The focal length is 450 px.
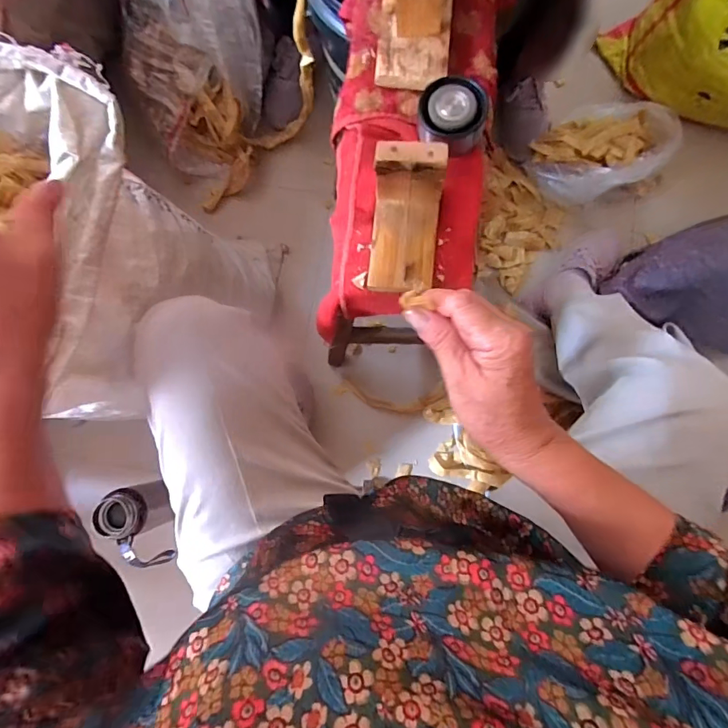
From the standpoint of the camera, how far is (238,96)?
83.5cm

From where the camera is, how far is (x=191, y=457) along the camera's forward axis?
41.1cm

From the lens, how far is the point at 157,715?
0.671 feet

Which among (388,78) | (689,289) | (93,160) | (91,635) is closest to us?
(91,635)

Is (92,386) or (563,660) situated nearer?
(563,660)

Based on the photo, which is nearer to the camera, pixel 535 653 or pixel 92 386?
pixel 535 653

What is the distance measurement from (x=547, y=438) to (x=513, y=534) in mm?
174

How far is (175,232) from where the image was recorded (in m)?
0.56

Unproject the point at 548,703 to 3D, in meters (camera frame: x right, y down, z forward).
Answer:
(0.082, 0.152, 0.199)

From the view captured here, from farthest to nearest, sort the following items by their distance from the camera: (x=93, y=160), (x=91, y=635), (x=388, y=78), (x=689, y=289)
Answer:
(x=689, y=289), (x=388, y=78), (x=93, y=160), (x=91, y=635)

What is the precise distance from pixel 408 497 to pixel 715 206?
107.5cm

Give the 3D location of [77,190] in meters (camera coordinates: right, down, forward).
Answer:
(-0.252, -0.152, 0.392)

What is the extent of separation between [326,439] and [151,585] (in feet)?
1.22

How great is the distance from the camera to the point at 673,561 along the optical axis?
281 mm

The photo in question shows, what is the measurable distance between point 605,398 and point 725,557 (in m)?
0.24

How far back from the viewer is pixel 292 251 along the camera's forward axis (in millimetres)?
902

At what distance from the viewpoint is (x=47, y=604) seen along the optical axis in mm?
252

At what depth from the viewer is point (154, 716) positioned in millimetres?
205

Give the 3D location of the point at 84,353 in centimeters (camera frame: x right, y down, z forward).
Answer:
(-26.8, -1.0, 42.7)

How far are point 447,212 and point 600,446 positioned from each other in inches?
11.47

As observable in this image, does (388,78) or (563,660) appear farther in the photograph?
(388,78)

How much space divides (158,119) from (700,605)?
3.418ft

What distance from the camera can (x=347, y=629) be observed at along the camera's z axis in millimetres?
220
